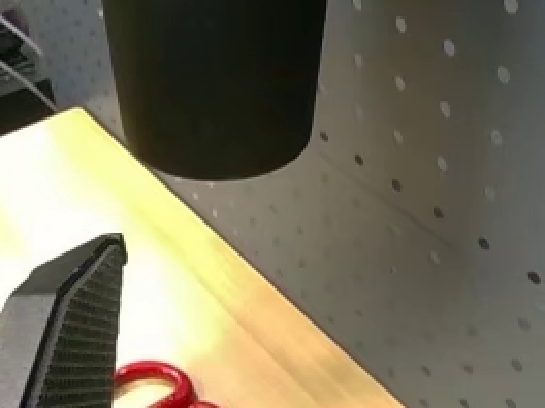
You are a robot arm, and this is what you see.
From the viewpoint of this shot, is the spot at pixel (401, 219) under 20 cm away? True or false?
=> False.
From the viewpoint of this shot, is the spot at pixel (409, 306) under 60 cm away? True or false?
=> True.
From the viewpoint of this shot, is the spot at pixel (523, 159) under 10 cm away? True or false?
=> False.
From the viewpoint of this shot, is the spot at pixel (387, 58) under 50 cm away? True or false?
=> True.
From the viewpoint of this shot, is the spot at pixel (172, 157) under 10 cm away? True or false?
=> False.
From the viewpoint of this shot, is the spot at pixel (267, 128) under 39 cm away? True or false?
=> True.
